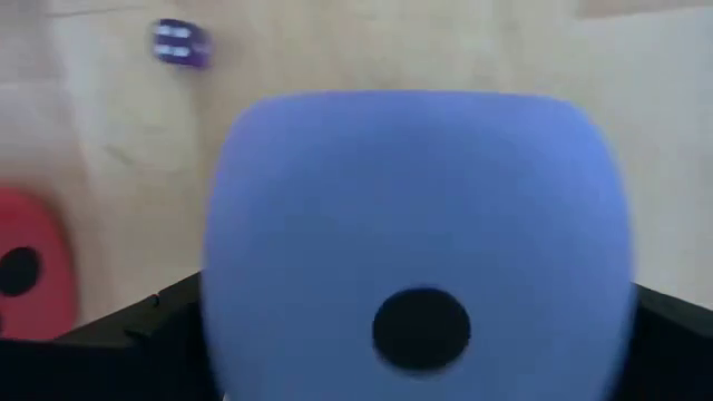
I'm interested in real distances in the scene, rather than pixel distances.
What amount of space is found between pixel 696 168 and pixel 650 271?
42 millimetres

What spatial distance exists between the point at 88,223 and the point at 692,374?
18.6 centimetres

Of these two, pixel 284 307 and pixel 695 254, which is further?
pixel 695 254

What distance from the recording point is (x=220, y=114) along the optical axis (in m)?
0.134

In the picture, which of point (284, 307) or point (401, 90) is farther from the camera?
point (401, 90)

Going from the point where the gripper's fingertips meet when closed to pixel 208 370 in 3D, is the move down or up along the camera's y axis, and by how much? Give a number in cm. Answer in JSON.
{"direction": "down", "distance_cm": 1.8}

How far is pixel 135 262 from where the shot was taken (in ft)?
0.485

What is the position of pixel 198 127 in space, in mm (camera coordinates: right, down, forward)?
(-60, -28, 136)

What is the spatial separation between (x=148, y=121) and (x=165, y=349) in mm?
103

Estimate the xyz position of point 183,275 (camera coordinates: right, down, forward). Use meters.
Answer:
(-0.072, 0.030, 0.148)

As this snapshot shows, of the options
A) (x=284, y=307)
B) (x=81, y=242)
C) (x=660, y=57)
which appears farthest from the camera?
(x=81, y=242)

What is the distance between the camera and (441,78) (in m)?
0.129

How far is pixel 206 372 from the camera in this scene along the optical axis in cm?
7.7

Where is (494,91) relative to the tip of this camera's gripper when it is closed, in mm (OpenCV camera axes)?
(39, -58, 21)

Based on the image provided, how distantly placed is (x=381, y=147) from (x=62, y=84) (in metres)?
0.142

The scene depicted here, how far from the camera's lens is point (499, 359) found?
6.0 cm

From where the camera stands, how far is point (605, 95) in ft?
0.422

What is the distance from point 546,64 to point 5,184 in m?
0.212

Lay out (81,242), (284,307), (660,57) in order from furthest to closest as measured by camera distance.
(81,242)
(660,57)
(284,307)

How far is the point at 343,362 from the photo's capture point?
60 millimetres

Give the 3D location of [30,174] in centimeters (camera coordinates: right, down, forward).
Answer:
(-12.9, -1.1, 14.2)

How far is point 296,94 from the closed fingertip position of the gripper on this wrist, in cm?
7.1

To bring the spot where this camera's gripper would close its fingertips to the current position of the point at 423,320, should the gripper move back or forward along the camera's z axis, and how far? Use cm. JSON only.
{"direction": "back", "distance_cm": 5.0}

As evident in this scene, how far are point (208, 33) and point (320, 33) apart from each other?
0.132 feet

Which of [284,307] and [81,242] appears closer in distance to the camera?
[284,307]

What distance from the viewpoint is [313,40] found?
5.04 inches

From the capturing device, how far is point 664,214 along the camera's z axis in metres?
0.137
